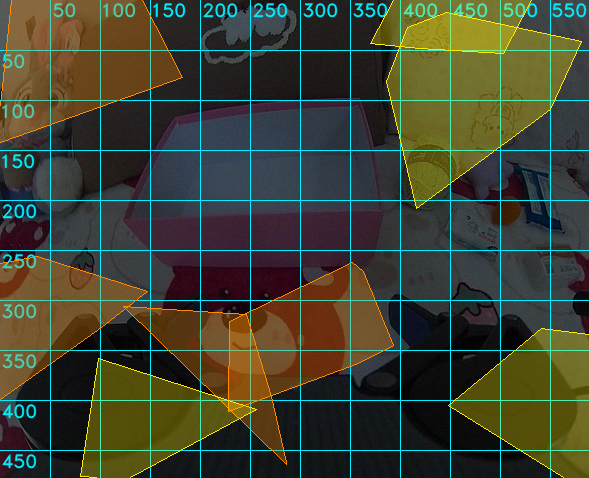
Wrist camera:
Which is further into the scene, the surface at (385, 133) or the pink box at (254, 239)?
The surface at (385, 133).
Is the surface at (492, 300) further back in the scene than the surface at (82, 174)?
No.
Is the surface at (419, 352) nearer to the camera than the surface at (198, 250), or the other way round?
The surface at (419, 352).
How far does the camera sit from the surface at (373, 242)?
11.9 inches.
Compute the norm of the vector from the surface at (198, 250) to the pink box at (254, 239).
3.1 inches.
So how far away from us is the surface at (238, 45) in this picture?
13.6 inches.
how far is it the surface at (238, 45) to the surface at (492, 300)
19.3 inches.
